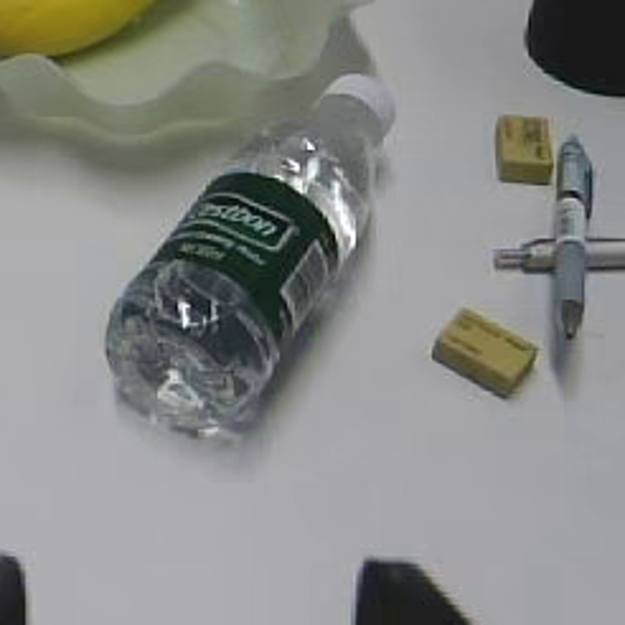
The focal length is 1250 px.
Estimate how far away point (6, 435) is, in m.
0.44
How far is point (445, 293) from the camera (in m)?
0.49
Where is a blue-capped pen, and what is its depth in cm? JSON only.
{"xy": [572, 209], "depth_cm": 50.0}
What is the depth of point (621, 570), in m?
0.41
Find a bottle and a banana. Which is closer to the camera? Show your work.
Bottle: at (199, 329), depth ≈ 41.5 cm
Banana: at (64, 11), depth ≈ 57.4 cm
Comparison: 41.5 < 57.4
Closer to the camera: bottle
